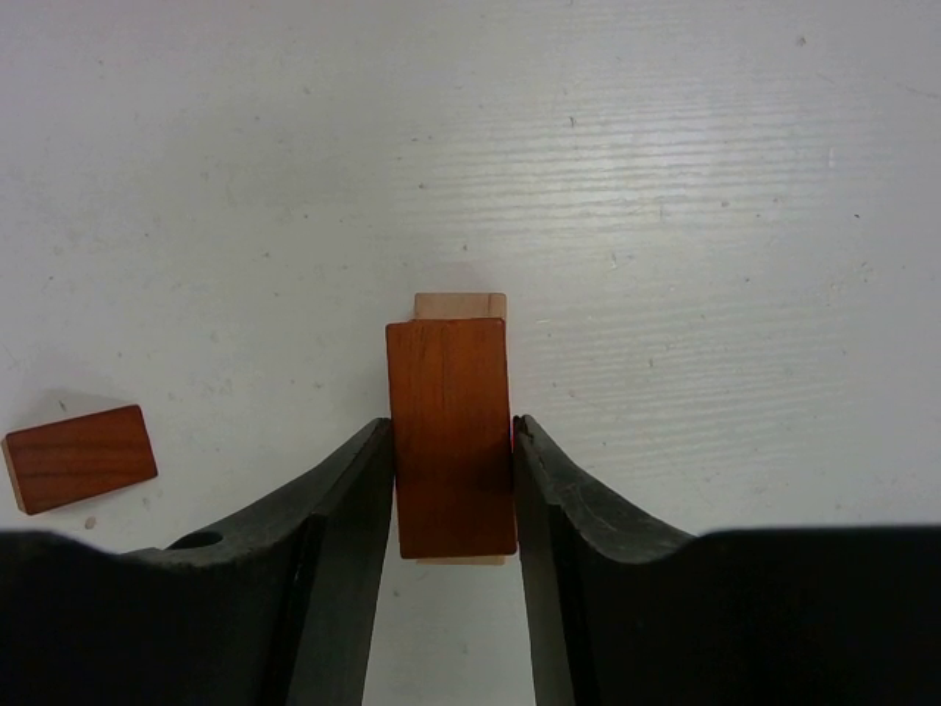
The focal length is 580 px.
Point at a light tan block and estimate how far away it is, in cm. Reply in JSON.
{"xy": [459, 306], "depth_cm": 18.1}
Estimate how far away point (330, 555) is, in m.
0.086
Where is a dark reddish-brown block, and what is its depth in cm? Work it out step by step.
Location: (450, 443)
Endpoints: (445, 320), (457, 556)
Apparent span = √((457 - 445)² + (556 - 320)²) = 236 px
Real span ≈ 5.8 cm
Depth = focal length × real span / apparent span = 580 × 5.8 / 236 = 14.3 cm
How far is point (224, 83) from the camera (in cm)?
21.7
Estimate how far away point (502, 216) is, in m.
0.215
